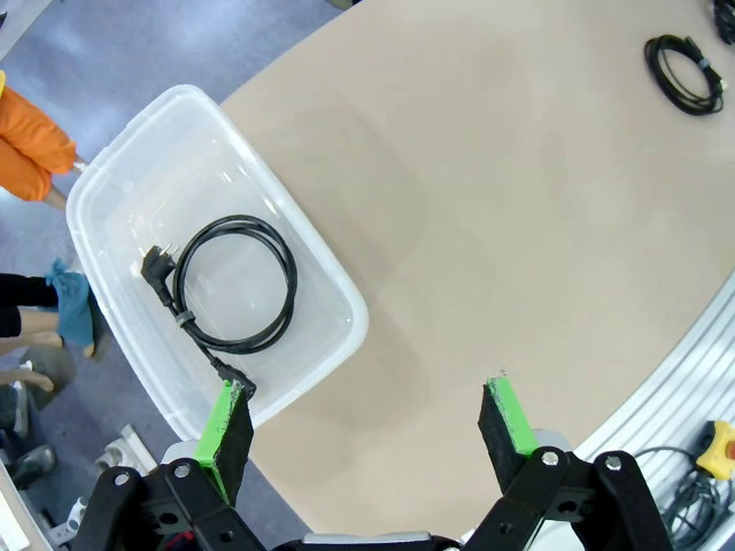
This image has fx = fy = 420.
Q1. Of the point at x=349, y=194 and the point at x=123, y=30, which lies nearer to the camera?
A1. Closer: the point at x=349, y=194

Q2. distance the point at x=132, y=32 and the point at x=85, y=191
A2. Approximately 1.919 meters.

Q3. The point at x=109, y=389 is it farther from camera than the point at x=85, y=191? Write 1 for yes and 0 for no.
A3. 1

